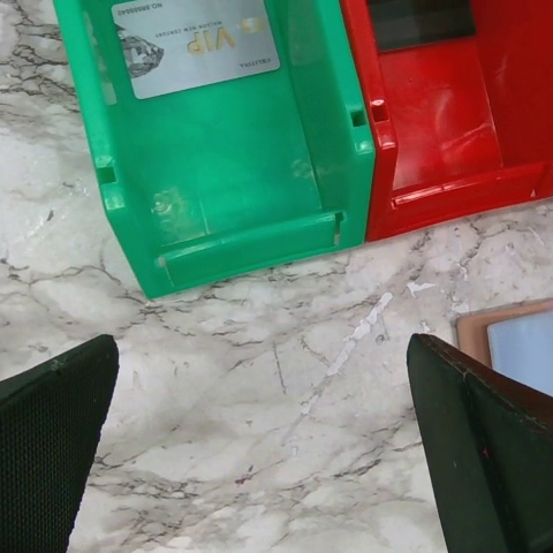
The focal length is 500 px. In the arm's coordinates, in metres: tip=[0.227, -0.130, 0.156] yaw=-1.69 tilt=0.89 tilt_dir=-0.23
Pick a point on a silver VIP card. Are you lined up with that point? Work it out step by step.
Silver VIP card: at (198, 43)
Where the gripper would land if lowered straight down: (237, 315)
Error right in the image ≈ -0.022 m
Error up in the image ≈ 0.158 m
Image right, in the arm's axes = (cos(yaw), sin(yaw)) = (cos(-1.69), sin(-1.69)) = (-0.119, -0.993)
Image up, in the arm's axes = (-sin(yaw), cos(yaw)) = (0.993, -0.119)
Move = error right × image right + error up × image up = -0.022 × (-0.119, -0.993) + 0.158 × (0.993, -0.119) = (0.160, 0.003) m
Target = tip + move = (0.227, -0.130) + (0.160, 0.003) = (0.387, -0.127) m
Distance to move = √(0.160² + 0.003²) = 0.160 m
Lined up (within 0.02 m)? 0.160 ≥ 0.02, so no
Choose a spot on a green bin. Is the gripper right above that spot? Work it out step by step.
Green bin: at (233, 160)
Where the gripper would land if lowered straight down: (237, 315)
Error right in the image ≈ -0.003 m
Error up in the image ≈ 0.090 m
Image right, in the arm's axes = (cos(yaw), sin(yaw)) = (cos(-1.69), sin(-1.69)) = (-0.119, -0.993)
Image up, in the arm's axes = (-sin(yaw), cos(yaw)) = (0.993, -0.119)
Move = error right × image right + error up × image up = -0.003 × (-0.119, -0.993) + 0.090 × (0.993, -0.119) = (0.090, -0.008) m
Target = tip + move = (0.227, -0.130) + (0.090, -0.008) = (0.317, -0.138) m
Distance to move = √(0.090² + (-0.008)²) = 0.090 m
Lined up (within 0.02 m)? 0.090 ≥ 0.02, so no
